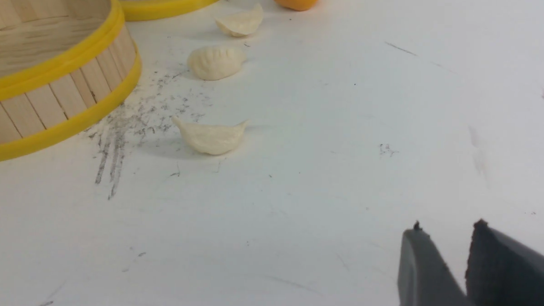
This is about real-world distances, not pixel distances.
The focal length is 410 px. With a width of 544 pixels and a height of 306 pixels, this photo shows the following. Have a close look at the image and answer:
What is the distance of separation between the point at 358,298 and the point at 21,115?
0.972 ft

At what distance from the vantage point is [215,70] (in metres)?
0.407

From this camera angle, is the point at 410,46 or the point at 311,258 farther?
the point at 410,46

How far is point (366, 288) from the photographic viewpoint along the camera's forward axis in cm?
22.8

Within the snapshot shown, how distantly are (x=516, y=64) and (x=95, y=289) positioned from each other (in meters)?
0.375

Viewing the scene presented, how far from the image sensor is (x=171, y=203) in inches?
11.66

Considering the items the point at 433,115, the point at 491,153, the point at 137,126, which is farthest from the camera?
the point at 137,126

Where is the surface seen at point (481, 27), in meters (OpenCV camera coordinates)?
(0.210, -0.126, 0.412)

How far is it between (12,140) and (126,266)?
0.175 m

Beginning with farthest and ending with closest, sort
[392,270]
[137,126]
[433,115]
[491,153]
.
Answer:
[137,126] > [433,115] > [491,153] > [392,270]

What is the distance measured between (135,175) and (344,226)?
16.7 centimetres

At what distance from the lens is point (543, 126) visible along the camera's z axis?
0.984 feet

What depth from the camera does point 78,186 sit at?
0.324 metres

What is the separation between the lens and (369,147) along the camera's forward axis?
0.310 meters

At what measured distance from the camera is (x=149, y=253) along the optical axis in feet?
0.876

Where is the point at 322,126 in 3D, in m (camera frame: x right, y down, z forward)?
(0.041, -0.022, 0.336)

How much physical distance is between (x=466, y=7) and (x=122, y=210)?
0.401 meters

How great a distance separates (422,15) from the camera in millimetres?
448

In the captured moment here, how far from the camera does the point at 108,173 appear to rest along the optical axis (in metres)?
0.330

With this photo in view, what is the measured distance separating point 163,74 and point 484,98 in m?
0.302

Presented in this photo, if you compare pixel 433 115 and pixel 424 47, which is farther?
pixel 424 47

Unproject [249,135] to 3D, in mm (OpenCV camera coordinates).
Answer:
(-18, -14, 340)

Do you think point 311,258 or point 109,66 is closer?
point 311,258
